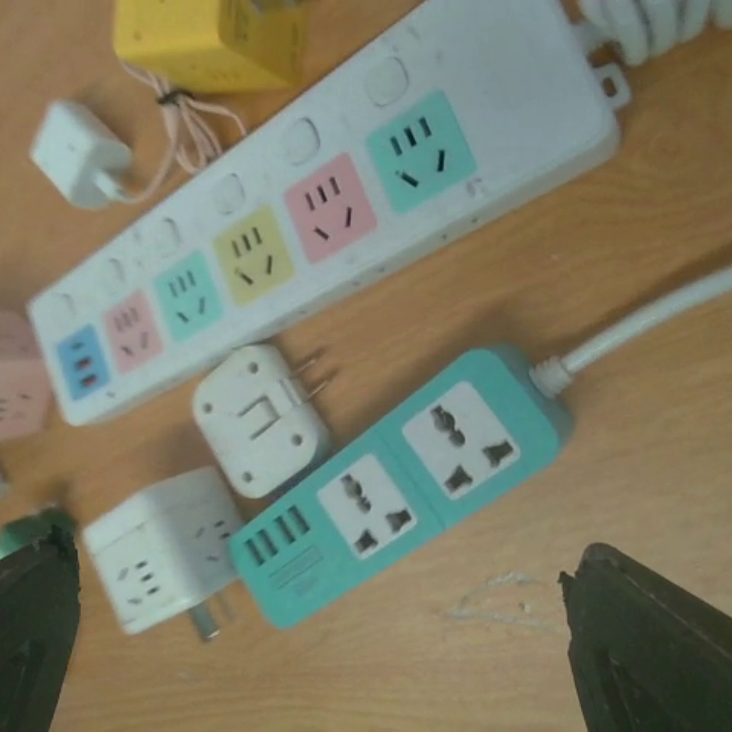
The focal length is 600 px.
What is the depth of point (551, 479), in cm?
23.4
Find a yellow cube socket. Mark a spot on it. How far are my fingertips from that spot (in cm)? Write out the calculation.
Where the fingertips would meet: pixel (322, 574), depth: about 9.5 cm
Yellow cube socket: pixel (212, 46), depth: about 22.9 cm
Forward = object depth - fingertip depth = 22.9 - 9.5 = 13.4 cm
Right of the fingertips: about -4.1 cm
Down from the fingertips: about -15.5 cm
Straight-line distance = sqrt(forward^2 + right^2 + down^2) = sqrt(13.4^2 + (-4.1)^2 + (-15.5)^2) = 20.9 cm
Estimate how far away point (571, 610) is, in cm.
9.5
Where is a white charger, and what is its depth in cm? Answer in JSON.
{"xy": [267, 435], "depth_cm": 28.1}
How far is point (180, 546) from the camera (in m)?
0.27
